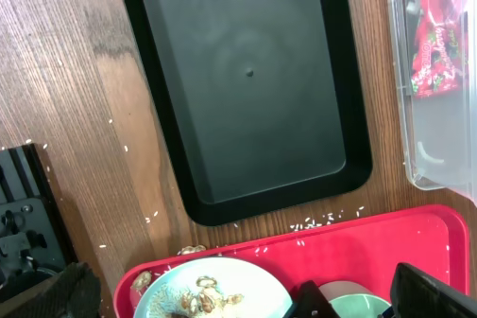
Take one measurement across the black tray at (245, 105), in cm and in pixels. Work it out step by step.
Actual size ≈ 20.8 cm
Opposite edges: (158, 116), (357, 65)
Size in the image = √((357 - 158)² + (116 - 65)²) = 205 px
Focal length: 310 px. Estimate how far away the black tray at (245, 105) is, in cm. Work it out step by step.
Distance = focal length × actual size / size in the image = 310 × 20.8 / 205 = 31.5 cm
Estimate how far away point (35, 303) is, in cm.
6.9
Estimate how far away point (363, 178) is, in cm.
33.6
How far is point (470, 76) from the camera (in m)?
0.23
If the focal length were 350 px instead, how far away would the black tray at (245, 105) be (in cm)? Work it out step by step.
Distance = focal length × actual size / size in the image = 350 × 20.8 / 205 = 35.5 cm
